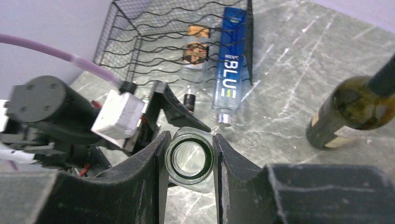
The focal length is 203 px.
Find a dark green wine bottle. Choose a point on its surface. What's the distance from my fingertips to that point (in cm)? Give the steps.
Where the fingertips would meet: at (193, 136), depth: about 14.9 cm
Dark green wine bottle: at (346, 112), depth: about 26.4 cm
Ahead = object depth - fingertip depth = 26.4 - 14.9 = 11.5 cm
Right of the fingertips: about 19.8 cm
Down from the fingertips: about -1.7 cm
Total distance = sqrt(ahead^2 + right^2 + down^2) = sqrt(11.5^2 + 19.8^2 + (-1.7)^2) = 23.0 cm
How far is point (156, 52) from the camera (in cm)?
64.2
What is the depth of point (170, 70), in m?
0.603
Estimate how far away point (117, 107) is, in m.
0.200
